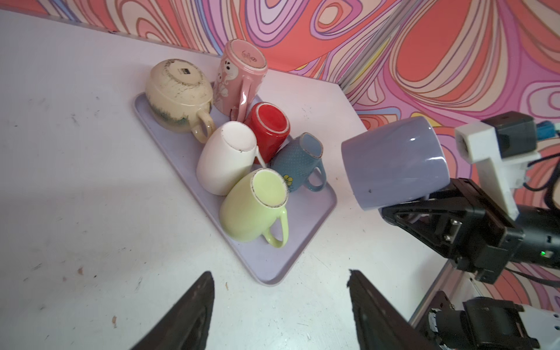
What's the distance from my viewpoint to the spot at (363, 335)? Tell me briefly.
The spot at (363, 335) sits about 8.0 cm away.
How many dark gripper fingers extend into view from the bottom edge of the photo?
Two dark gripper fingers extend into view from the bottom edge.
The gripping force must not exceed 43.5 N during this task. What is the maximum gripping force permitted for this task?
The maximum permitted gripping force is 43.5 N.
How much distance separates the camera from the lavender mug near (394, 160)? Tell me briefly.
Looks like 19.5 cm.
quick q: the lilac tray near (273, 263) farther from cam than the spot at (443, 105)?
No
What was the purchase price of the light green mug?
Cannot be determined from the photo.
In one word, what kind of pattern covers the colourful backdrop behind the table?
Swirls
